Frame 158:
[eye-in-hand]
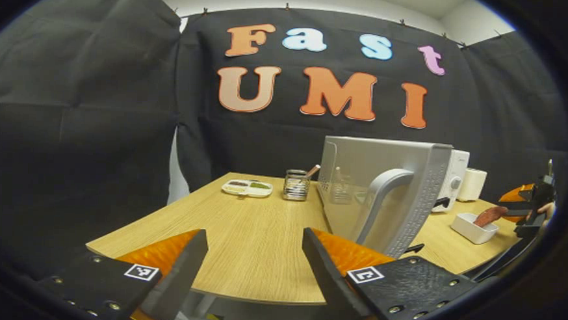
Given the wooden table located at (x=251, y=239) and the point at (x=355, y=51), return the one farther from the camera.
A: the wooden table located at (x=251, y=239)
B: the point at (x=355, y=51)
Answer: B
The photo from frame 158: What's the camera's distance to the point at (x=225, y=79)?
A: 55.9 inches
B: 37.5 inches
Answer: B
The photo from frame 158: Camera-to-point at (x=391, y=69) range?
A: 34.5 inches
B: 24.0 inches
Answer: A
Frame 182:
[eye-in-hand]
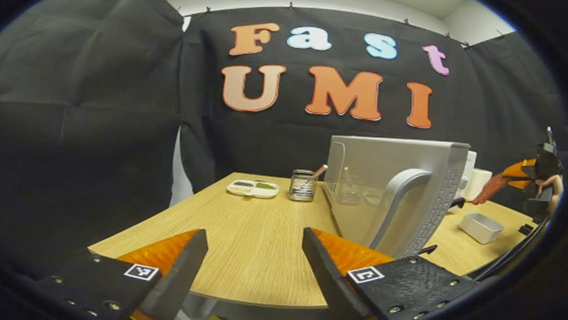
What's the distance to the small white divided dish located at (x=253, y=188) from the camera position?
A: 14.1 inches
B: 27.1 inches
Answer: B
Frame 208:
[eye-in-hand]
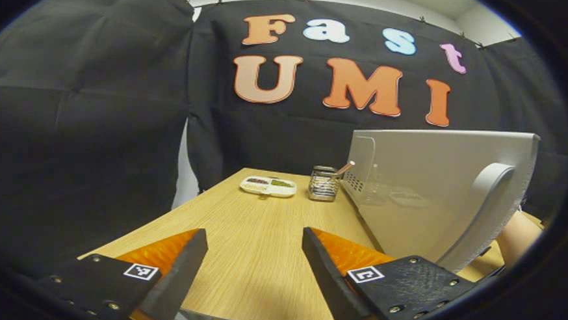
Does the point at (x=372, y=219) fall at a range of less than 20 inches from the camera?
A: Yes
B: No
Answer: A
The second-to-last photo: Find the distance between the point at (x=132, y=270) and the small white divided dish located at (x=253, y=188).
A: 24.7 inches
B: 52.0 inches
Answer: A
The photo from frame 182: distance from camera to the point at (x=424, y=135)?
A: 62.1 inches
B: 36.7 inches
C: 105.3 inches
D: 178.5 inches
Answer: B
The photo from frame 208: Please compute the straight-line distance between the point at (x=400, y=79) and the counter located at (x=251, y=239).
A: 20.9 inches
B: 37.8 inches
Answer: B
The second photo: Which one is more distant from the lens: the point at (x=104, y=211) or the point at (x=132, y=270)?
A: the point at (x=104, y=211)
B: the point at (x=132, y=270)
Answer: A
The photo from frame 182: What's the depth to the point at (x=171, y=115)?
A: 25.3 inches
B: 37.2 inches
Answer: B
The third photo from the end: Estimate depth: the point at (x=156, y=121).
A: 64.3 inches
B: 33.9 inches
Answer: B
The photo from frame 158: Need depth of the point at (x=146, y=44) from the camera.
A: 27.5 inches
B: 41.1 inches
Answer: A
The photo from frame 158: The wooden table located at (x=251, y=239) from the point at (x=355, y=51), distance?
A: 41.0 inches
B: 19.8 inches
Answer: A
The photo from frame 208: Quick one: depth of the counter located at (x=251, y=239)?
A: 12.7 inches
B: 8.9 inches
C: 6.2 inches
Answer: A
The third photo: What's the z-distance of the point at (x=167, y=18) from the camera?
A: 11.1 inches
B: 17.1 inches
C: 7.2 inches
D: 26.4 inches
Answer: D
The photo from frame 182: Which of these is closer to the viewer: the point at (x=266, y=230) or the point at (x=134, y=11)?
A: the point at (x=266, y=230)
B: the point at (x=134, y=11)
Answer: A
